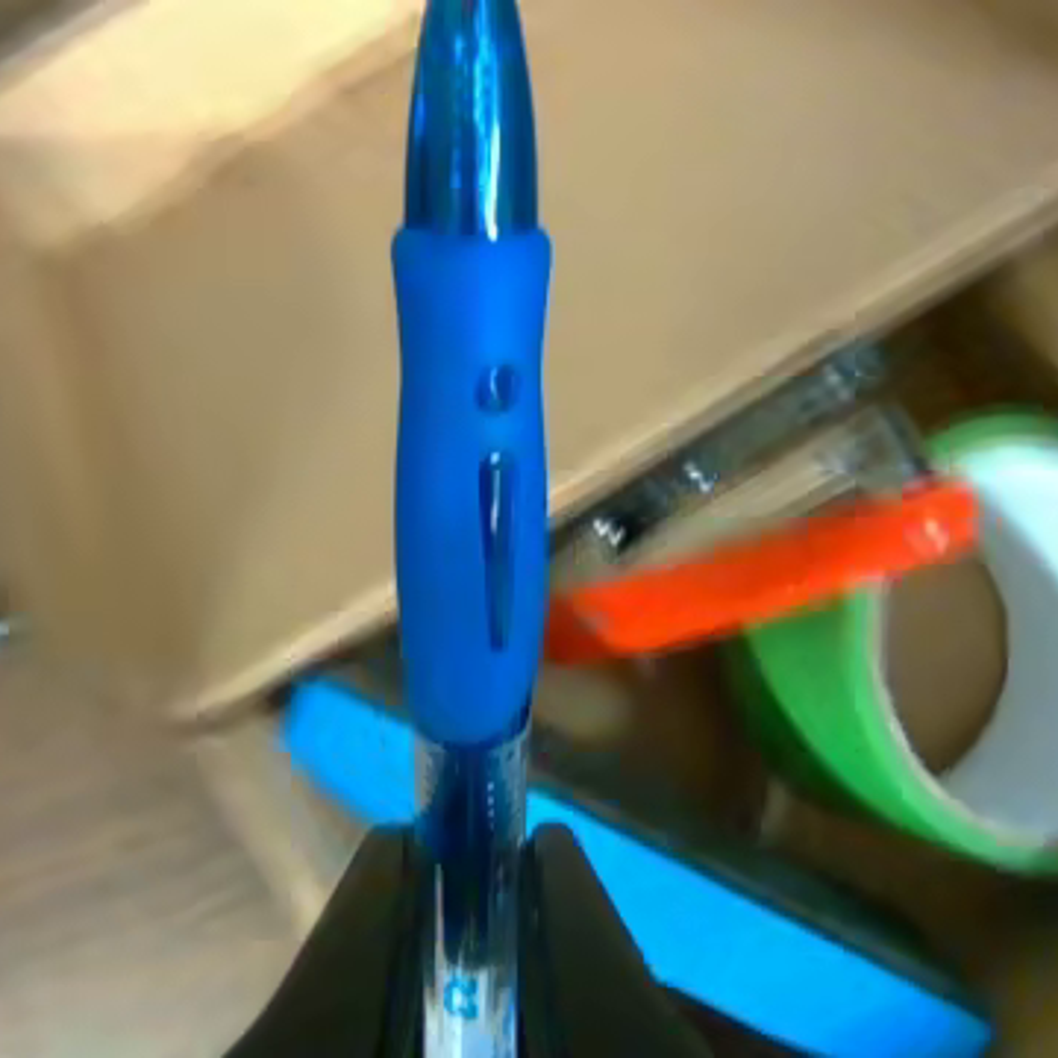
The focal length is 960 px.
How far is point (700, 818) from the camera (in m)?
0.212
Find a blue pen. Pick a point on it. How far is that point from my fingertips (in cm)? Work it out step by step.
Where the fingertips would meet: pixel (472, 868), depth ≈ 9.5 cm
Blue pen: pixel (468, 245), depth ≈ 8.0 cm
Forward = object depth - fingertip depth = 8.0 - 9.5 = -1.5 cm
Right of the fingertips ≈ 0.0 cm
Down from the fingertips ≈ -5.8 cm
Distance = √(forward² + right² + down²) = √((-1.5)² + 0.0² + (-5.8)²) = 6.0 cm
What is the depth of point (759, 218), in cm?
16.9
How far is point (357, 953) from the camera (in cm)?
6.7
